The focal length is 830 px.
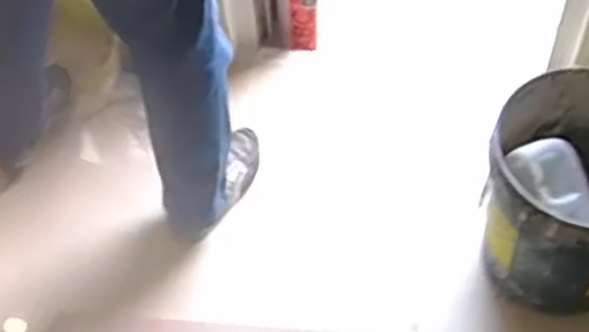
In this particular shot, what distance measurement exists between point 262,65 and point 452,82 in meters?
0.413

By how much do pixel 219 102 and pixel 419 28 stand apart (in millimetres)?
651

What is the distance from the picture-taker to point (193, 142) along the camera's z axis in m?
1.301

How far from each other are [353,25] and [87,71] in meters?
0.565

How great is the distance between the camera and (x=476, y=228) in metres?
1.627

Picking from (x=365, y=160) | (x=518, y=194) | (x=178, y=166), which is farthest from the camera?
(x=365, y=160)

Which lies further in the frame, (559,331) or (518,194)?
(559,331)

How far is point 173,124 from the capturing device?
1.272 metres

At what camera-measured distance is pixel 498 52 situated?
1.757m

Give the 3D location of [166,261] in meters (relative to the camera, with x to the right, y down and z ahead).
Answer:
(-0.226, 0.170, 1.486)

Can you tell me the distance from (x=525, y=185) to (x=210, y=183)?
504 mm

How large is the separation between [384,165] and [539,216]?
1.934 ft

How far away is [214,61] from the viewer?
4.062ft

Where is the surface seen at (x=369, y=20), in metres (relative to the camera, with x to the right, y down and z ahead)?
(0.162, -0.313, 1.783)

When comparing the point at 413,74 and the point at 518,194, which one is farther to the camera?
the point at 413,74

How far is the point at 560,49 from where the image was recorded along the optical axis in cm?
165.4

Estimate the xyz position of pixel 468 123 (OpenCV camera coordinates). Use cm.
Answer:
(37.4, -9.2, 176.9)

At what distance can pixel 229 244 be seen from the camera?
4.928ft

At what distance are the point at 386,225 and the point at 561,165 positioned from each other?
441 mm

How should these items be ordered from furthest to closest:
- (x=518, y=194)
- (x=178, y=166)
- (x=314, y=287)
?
(x=314, y=287)
(x=178, y=166)
(x=518, y=194)

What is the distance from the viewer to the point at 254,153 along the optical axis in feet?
5.243

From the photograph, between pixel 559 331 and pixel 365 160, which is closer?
pixel 559 331

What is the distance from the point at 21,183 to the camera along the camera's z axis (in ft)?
5.475
